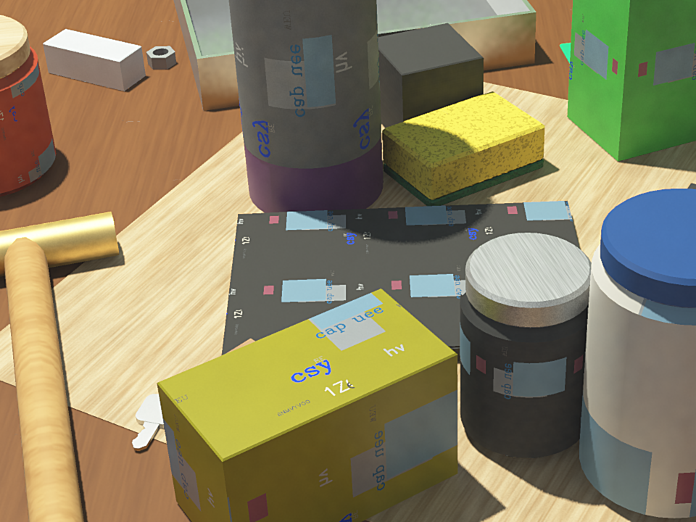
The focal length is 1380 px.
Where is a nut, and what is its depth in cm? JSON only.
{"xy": [161, 57], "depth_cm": 104.3}
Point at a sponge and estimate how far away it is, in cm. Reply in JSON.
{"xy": [462, 148], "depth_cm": 86.6}
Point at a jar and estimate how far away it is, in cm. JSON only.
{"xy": [523, 344], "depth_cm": 63.5}
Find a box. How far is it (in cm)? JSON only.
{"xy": [315, 420], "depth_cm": 60.1}
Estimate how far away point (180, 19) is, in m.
1.098
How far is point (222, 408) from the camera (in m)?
0.608
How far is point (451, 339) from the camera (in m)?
0.747
